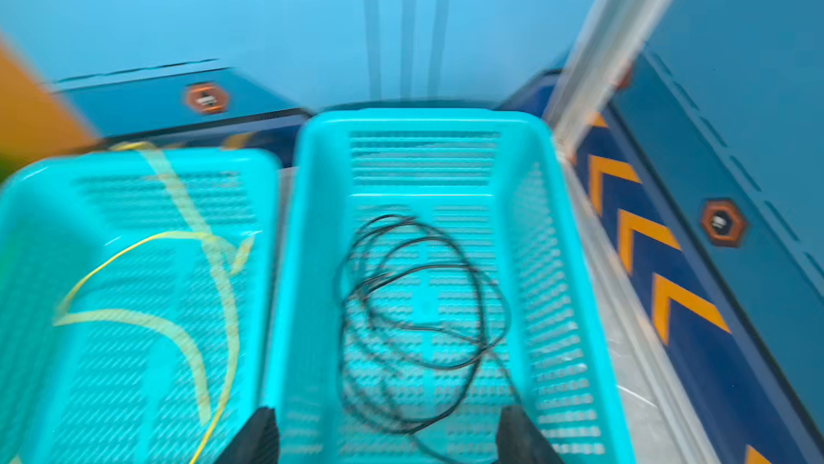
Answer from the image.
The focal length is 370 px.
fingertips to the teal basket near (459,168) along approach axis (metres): 0.370
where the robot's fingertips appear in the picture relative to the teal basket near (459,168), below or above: below
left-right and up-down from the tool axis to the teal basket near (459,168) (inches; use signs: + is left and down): (-3.0, 2.7)
